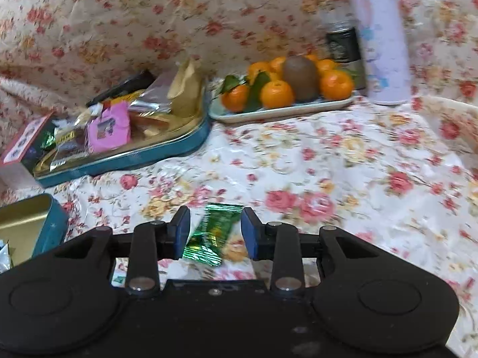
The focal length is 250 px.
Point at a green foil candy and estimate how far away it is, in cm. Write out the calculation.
Pixel: (214, 232)
Endpoints: (197, 225), (228, 238)
Size in pixels = √((228 − 197)² + (238 − 225)²) = 34 px
Physical size ≈ 2.6 cm
Distance = focal length × physical size / size in pixels = 250 × 2.6 / 34 = 19.1 cm
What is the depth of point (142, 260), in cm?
6.6
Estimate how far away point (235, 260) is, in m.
0.168
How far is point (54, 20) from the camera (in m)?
0.312
